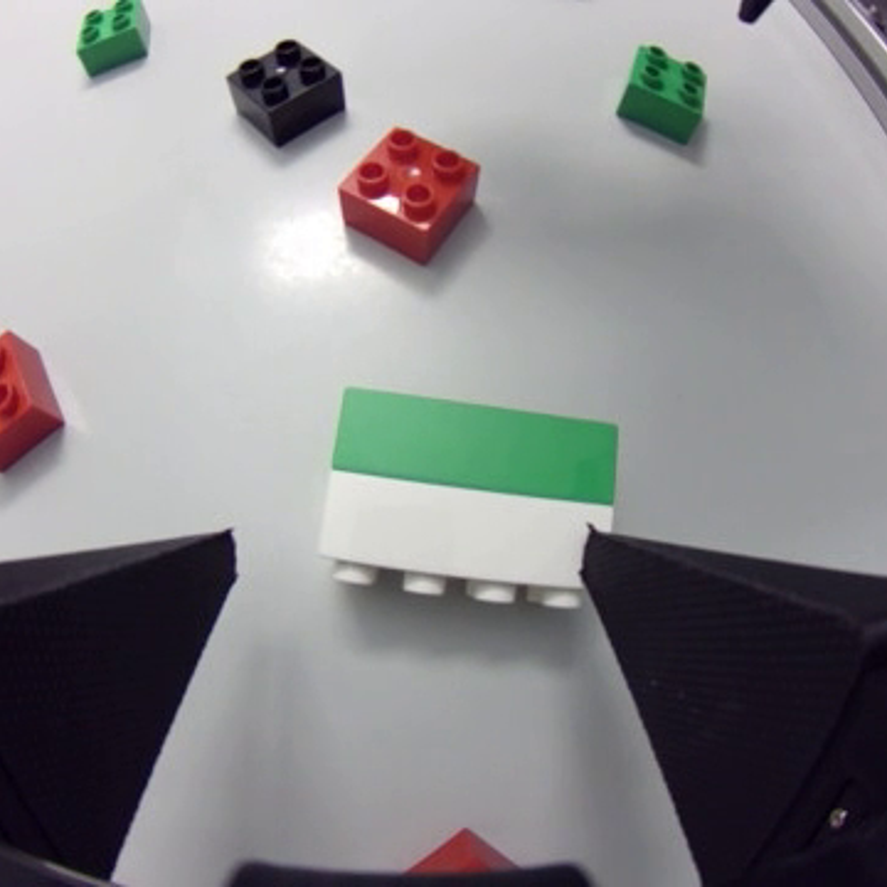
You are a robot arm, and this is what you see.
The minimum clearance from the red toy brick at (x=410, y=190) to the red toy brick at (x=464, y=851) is 16cm.
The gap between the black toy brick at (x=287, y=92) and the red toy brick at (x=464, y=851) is 22cm.
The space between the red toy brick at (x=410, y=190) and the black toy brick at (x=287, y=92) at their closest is 3cm.
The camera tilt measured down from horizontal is 77 deg.
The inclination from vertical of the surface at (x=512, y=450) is 89 deg.
